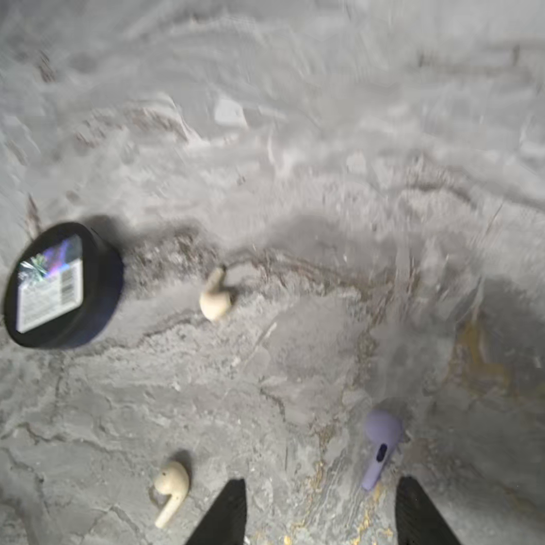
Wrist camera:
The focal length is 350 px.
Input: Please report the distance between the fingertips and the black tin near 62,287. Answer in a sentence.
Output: I'd put it at 8.7 inches.
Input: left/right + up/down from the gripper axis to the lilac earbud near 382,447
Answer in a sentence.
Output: Move 1.0 inches right and 1.2 inches down.
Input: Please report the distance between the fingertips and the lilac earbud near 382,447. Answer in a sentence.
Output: I'd put it at 2.4 inches.
